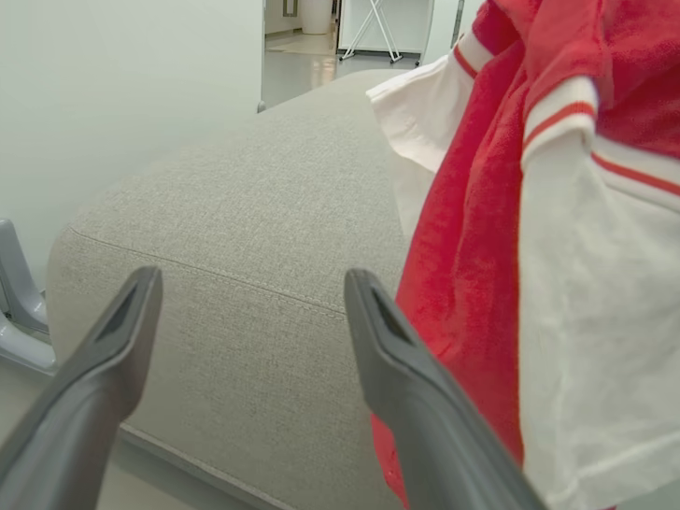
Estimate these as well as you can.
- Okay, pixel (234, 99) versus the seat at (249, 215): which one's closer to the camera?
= seat at (249, 215)
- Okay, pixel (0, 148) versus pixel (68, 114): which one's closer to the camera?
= pixel (0, 148)
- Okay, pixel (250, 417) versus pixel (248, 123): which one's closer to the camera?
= pixel (250, 417)
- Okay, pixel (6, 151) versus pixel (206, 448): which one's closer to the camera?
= pixel (206, 448)
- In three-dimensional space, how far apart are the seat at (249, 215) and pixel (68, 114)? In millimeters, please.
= 481
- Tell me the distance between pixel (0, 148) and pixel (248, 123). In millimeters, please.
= 360
